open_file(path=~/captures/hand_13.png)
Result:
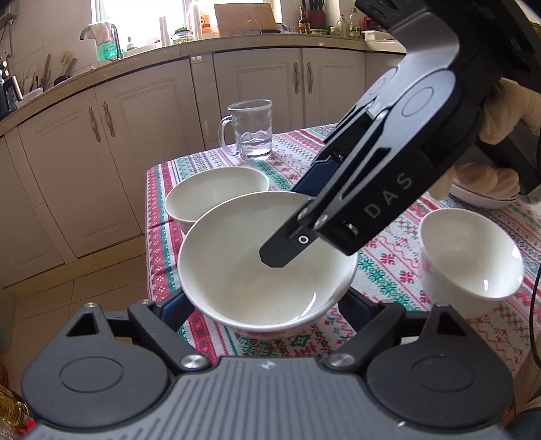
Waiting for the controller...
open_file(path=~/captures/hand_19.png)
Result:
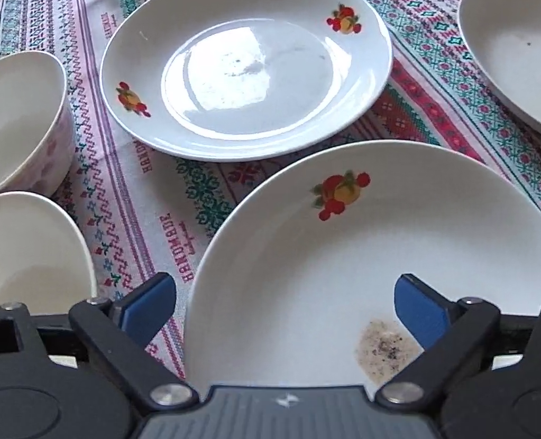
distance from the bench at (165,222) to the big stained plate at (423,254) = 13.6 cm
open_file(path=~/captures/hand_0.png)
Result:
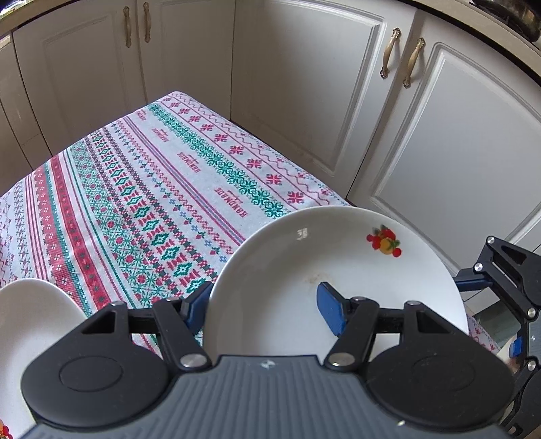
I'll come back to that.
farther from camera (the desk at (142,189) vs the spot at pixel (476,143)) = The spot at pixel (476,143)
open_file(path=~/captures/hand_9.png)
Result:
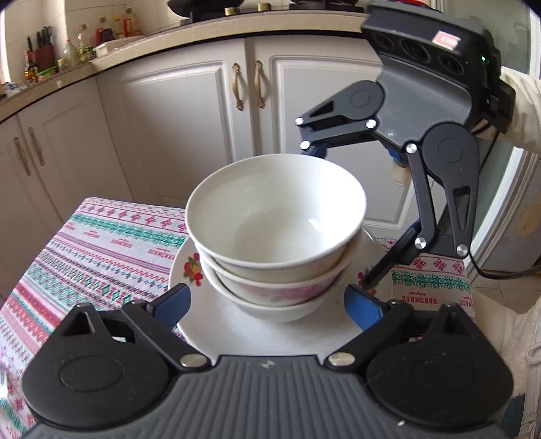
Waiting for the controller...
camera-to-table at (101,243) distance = 28.8 cm
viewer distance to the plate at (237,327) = 19.0 cm
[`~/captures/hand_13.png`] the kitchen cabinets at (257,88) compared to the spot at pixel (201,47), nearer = The spot at pixel (201,47)
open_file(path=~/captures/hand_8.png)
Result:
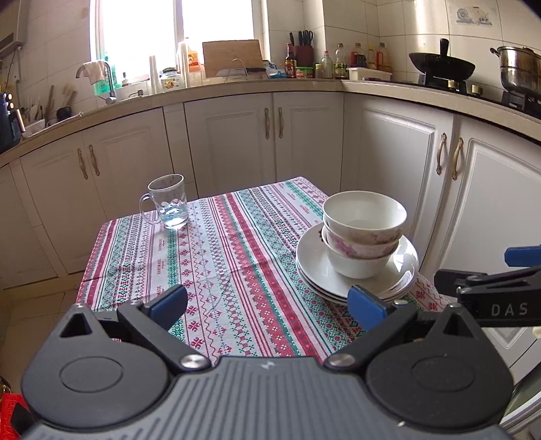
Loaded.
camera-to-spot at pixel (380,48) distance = 115.8 cm
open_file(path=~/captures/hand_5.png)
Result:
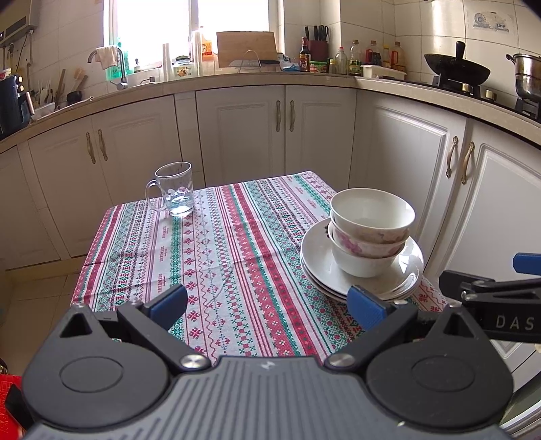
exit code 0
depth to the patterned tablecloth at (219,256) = 40.8 cm
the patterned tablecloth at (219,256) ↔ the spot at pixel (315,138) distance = 92.4 cm
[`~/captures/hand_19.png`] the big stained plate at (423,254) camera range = 19.1 cm
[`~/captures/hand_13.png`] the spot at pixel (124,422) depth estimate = 3.3 cm
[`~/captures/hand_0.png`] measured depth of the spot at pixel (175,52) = 66.3 cm
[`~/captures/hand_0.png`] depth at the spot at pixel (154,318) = 8.7 cm
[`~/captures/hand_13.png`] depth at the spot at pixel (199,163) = 45.6 cm
